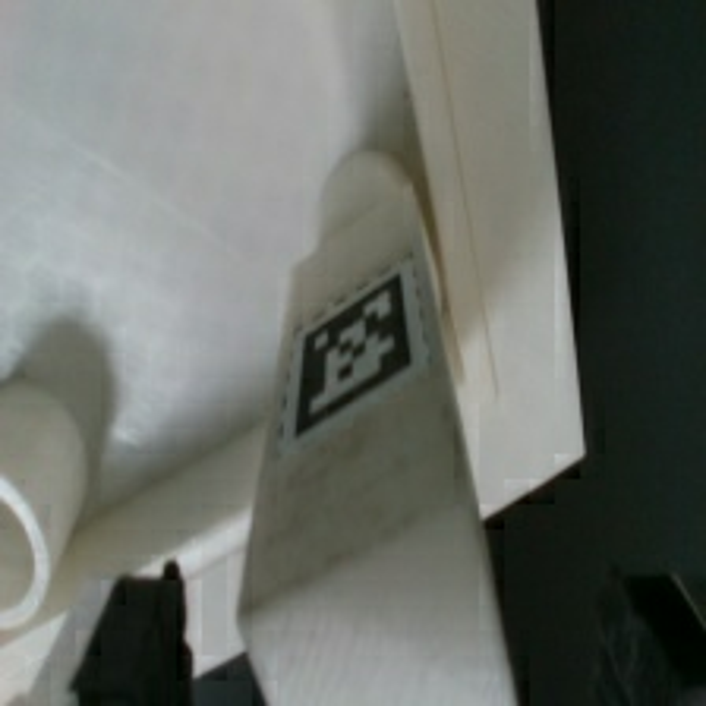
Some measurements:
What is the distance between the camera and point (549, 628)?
It's about 190 mm away.
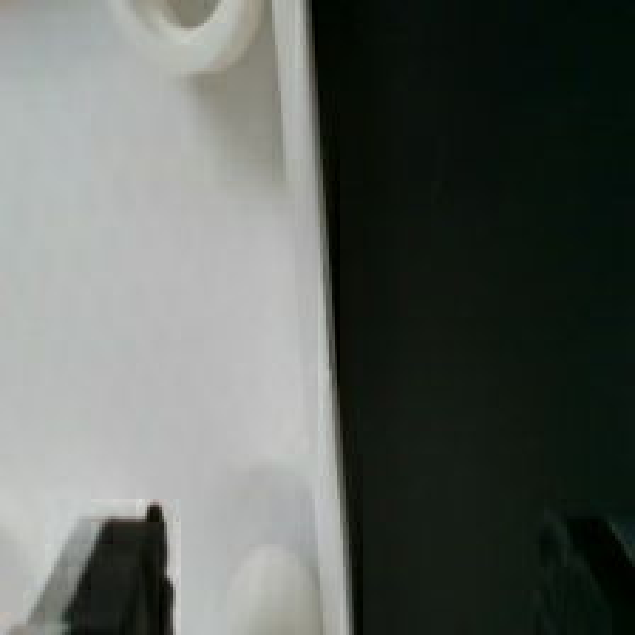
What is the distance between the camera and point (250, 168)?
It's about 124 mm away.
